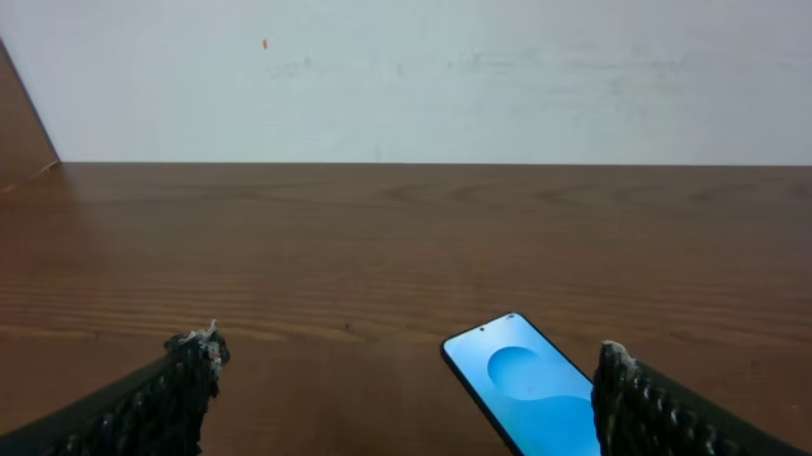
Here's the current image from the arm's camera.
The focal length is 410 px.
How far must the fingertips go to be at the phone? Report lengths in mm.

211

